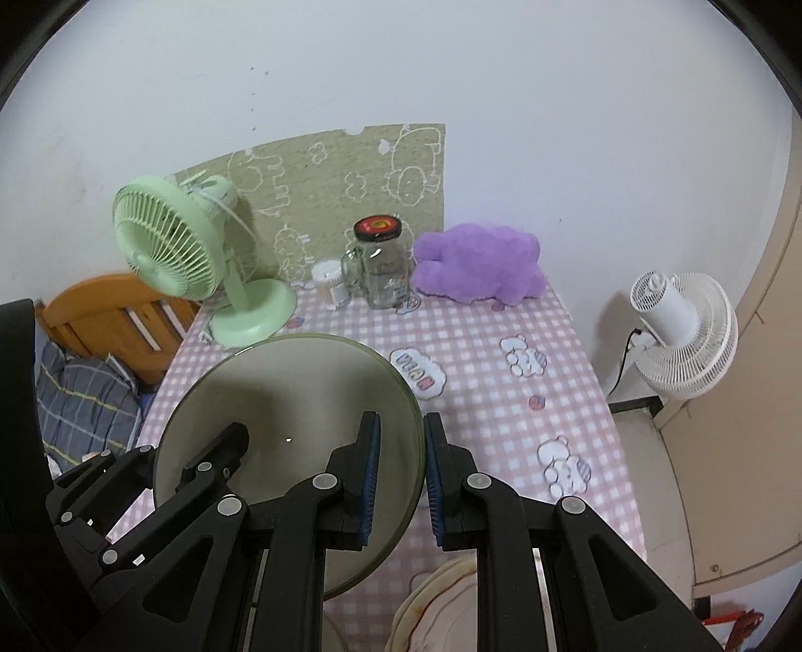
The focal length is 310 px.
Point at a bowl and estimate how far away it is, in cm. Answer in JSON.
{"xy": [302, 390], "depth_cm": 15.1}
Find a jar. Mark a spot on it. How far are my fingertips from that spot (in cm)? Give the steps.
Where the fingertips would meet: at (400, 429), depth ~ 12.9 cm
Jar: at (377, 263), depth ~ 45.1 cm
Forward = object depth - fingertip depth = 45.1 - 12.9 = 32.2 cm
Right of the fingertips ~ -3.3 cm
Down from the fingertips ~ -15.7 cm
Straight-line distance = sqrt(forward**2 + right**2 + down**2) = sqrt(32.2**2 + (-3.3)**2 + (-15.7)**2) = 36.0 cm
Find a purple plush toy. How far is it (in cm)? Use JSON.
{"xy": [466, 263], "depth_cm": 47.7}
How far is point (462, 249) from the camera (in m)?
0.476
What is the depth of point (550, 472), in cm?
31.0
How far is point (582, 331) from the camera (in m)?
0.714
